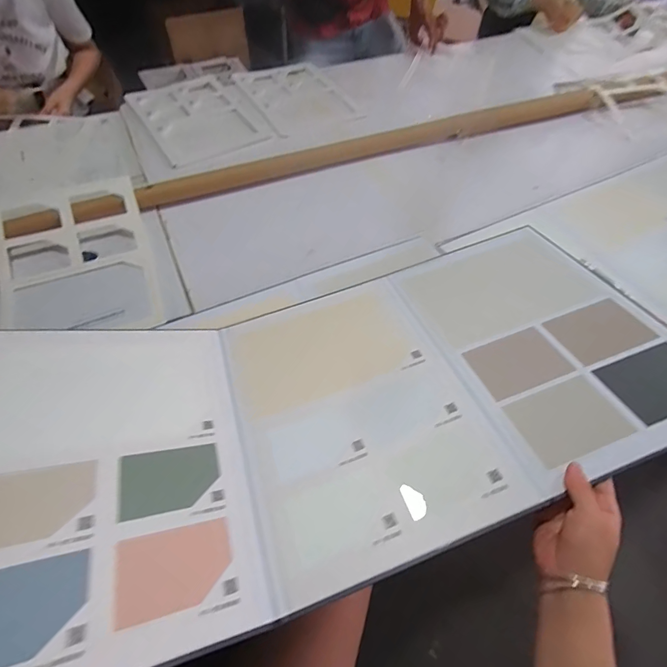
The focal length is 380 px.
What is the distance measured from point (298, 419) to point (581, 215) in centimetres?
75.8

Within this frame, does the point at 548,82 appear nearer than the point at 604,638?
No

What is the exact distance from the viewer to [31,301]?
66.8 centimetres

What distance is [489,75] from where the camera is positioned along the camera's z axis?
1325 mm

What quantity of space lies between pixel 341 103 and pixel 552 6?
3.325ft

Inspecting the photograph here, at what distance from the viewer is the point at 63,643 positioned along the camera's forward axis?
0.293m

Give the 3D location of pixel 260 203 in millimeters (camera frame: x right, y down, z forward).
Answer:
(-164, -291, 846)

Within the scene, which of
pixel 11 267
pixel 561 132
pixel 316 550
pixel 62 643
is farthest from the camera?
pixel 561 132

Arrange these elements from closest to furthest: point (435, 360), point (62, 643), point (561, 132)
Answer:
1. point (62, 643)
2. point (435, 360)
3. point (561, 132)

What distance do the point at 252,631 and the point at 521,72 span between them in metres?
1.699

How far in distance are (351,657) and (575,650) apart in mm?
289

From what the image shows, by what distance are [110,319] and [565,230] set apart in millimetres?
902

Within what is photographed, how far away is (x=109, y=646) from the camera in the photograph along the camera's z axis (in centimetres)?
30.0

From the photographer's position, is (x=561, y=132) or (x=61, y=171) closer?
(x=61, y=171)

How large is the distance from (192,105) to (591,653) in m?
1.309

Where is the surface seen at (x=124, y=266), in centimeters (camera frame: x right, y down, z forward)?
(-39.2, -12.5, 70.6)

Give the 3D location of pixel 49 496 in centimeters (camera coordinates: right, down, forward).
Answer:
(-27.0, 15.5, 35.7)

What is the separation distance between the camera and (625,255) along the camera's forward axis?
758 millimetres

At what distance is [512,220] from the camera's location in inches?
30.96

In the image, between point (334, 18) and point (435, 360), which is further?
point (334, 18)

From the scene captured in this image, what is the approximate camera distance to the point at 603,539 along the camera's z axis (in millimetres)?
336

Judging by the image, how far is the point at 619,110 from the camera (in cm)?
108.3

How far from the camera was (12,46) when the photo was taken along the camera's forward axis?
97.4 cm
